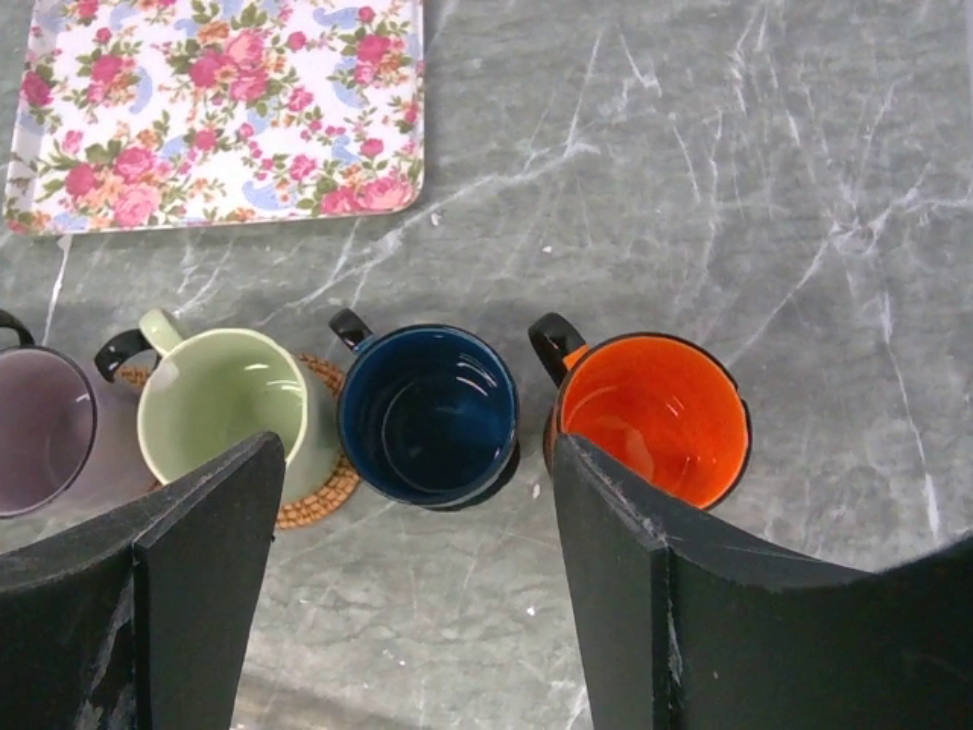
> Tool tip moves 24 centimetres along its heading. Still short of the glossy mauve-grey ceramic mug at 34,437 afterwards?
no
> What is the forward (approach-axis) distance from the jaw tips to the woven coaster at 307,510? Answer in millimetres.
roughly 105 millimetres
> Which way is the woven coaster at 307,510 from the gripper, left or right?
left
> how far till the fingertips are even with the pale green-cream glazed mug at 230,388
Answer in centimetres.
roughly 15.4 centimetres
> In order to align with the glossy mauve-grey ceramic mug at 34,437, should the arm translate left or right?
left
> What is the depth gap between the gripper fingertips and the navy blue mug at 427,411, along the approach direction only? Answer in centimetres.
roughly 15.4 centimetres
